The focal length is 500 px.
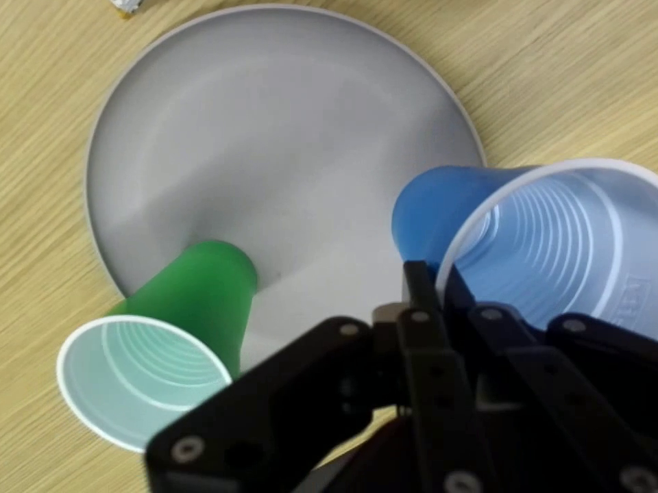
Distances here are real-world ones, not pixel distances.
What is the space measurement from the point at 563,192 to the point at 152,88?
0.787 ft

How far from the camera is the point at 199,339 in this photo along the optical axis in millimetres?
243

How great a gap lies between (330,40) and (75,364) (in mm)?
224

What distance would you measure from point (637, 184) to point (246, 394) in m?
0.138

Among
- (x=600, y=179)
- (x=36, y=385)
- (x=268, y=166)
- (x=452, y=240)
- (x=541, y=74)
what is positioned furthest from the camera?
(x=36, y=385)

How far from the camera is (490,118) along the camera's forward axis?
11.80 inches

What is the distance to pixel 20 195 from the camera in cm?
35.2

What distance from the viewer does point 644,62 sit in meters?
0.280

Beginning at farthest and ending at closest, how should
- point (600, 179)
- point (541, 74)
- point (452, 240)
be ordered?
point (541, 74), point (600, 179), point (452, 240)

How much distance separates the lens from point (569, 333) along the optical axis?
0.116 metres

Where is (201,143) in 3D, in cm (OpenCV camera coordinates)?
(-8.1, -6.6, 32.1)

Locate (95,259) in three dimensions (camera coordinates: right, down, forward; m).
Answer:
(-0.169, 0.010, 0.367)

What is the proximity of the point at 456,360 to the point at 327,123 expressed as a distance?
0.232m

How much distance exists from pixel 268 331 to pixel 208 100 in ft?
0.546

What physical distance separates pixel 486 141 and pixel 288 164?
124 mm

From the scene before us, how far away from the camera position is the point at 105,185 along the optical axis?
332 mm

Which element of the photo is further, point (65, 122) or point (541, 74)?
point (65, 122)

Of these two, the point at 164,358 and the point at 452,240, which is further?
the point at 164,358

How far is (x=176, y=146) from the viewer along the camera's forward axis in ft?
1.059

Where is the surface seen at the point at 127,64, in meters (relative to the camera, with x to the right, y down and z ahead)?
(-0.123, -0.112, 0.310)

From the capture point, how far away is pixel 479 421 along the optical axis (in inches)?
3.30

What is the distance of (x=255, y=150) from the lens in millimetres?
320

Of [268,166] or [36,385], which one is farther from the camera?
[36,385]
